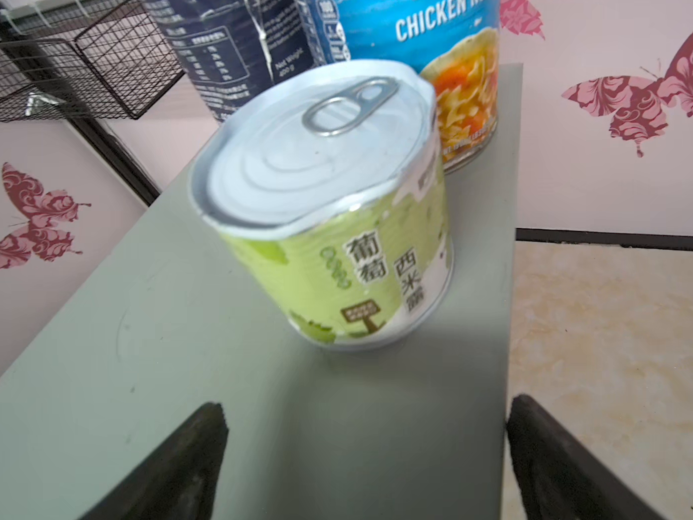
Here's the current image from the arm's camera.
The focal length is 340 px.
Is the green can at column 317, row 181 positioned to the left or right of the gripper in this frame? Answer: My answer: left.
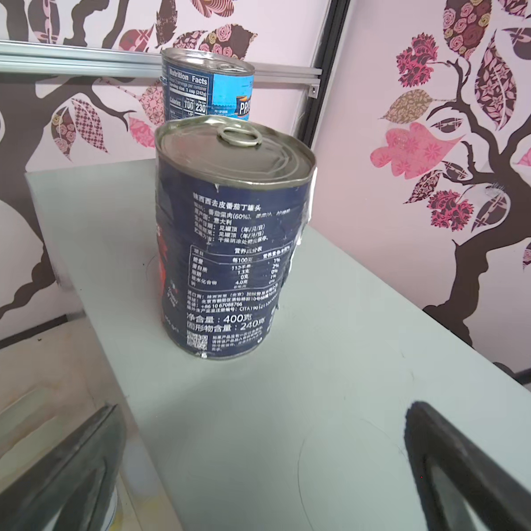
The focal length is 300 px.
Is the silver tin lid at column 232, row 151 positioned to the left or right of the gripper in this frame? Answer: My answer: left.
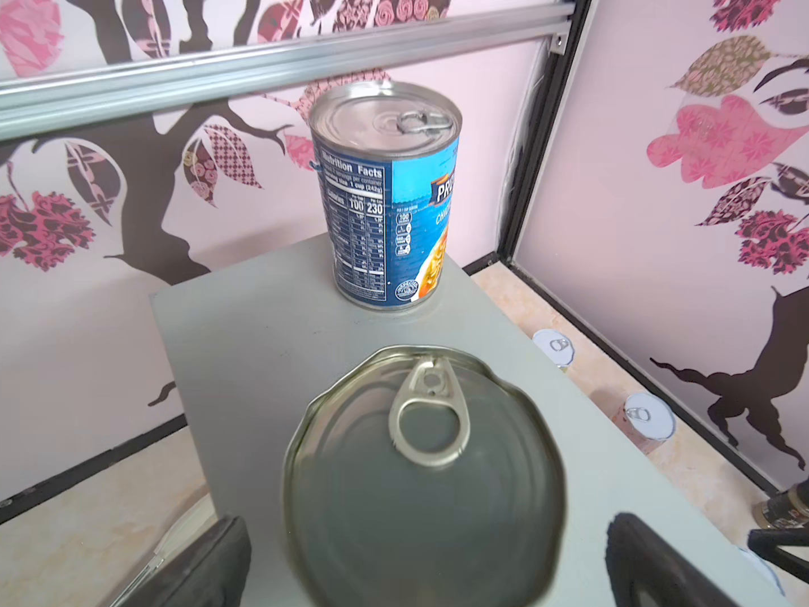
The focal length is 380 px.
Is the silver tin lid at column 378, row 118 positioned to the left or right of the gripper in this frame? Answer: My answer: left.
